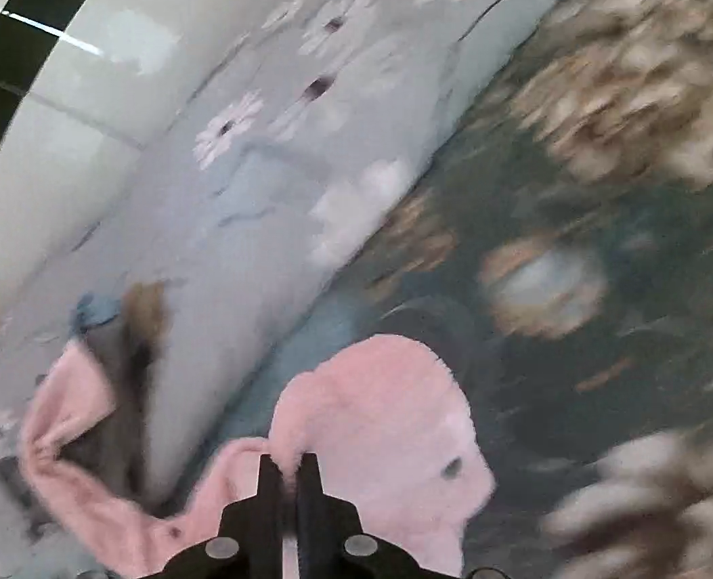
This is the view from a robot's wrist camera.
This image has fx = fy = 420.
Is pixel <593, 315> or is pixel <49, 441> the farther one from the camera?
The more distant is pixel <49, 441>.
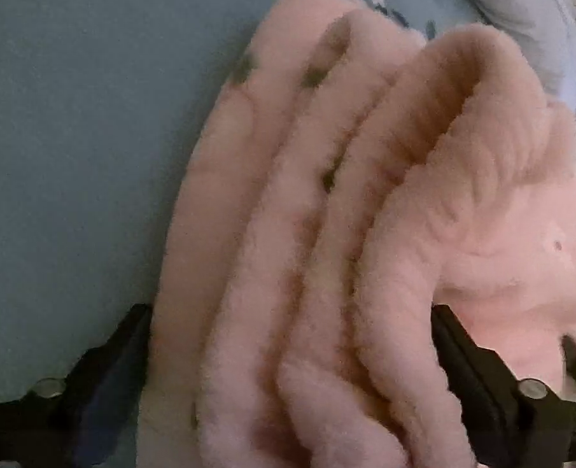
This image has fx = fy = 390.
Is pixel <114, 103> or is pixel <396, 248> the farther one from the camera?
The more distant is pixel <114, 103>.
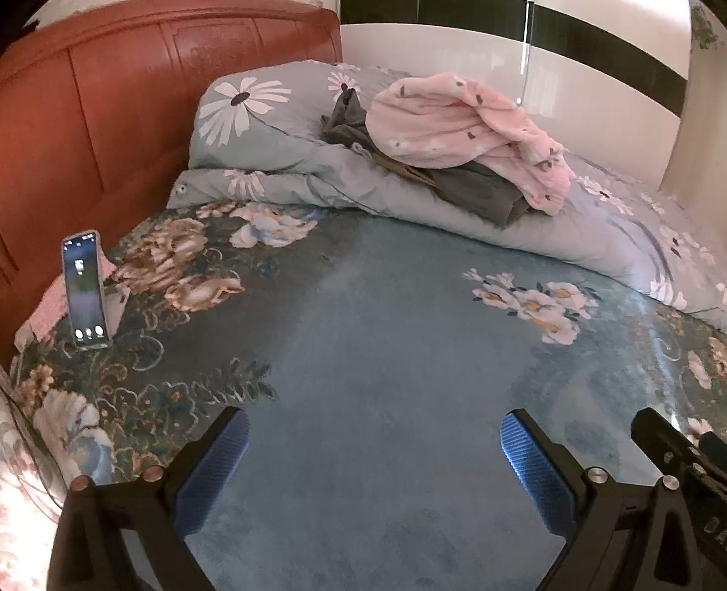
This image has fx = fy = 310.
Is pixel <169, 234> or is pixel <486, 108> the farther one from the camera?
The more distant is pixel <169, 234>.
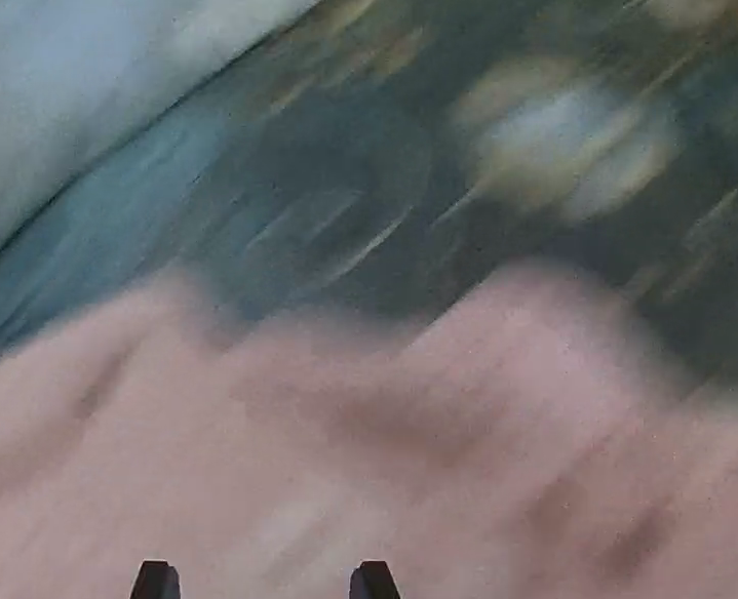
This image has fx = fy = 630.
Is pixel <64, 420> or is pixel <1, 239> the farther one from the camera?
The more distant is pixel <1, 239>.
